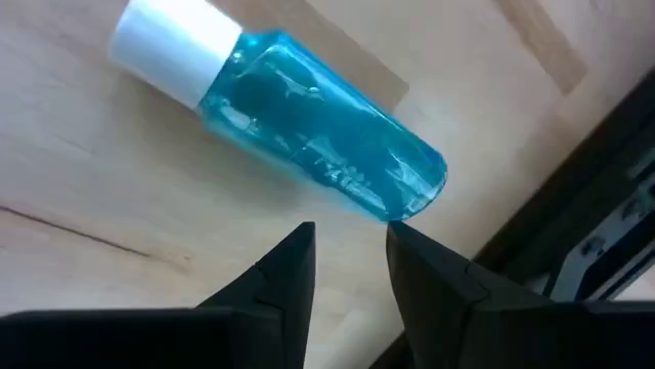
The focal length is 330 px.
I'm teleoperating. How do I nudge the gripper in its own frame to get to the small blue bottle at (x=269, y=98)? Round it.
Left: 2 cm, up: 5 cm and back: 2 cm

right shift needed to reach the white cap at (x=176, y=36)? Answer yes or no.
No

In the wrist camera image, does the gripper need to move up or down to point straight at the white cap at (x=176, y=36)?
Up

